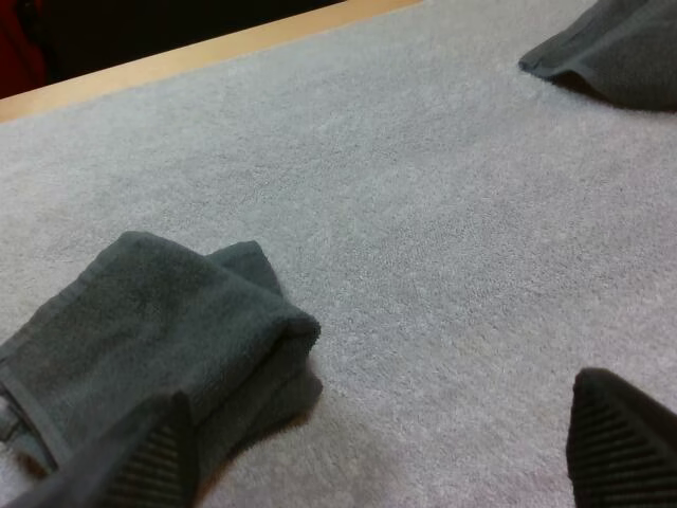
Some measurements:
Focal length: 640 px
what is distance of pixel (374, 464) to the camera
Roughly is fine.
14in.
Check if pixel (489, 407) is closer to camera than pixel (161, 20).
Yes.
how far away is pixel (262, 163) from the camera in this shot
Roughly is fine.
21in.
